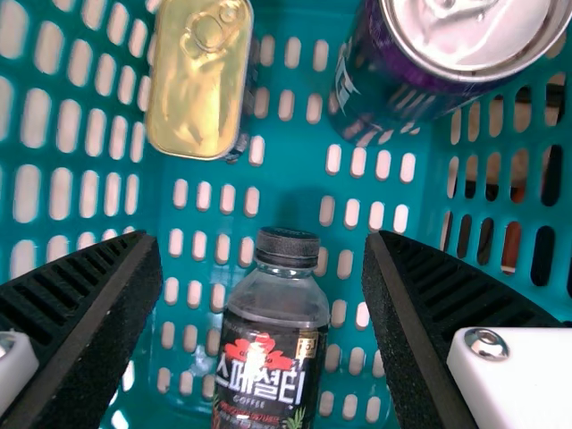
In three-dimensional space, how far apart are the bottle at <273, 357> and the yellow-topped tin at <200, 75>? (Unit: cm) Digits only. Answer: 16.6
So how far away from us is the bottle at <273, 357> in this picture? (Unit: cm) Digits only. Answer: 19.2
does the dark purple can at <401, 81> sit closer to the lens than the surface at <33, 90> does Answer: Yes.
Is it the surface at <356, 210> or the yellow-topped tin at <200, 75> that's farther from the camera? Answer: surface at <356, 210>
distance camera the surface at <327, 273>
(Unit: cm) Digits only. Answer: 25.8
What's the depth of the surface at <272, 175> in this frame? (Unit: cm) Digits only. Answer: 25.4
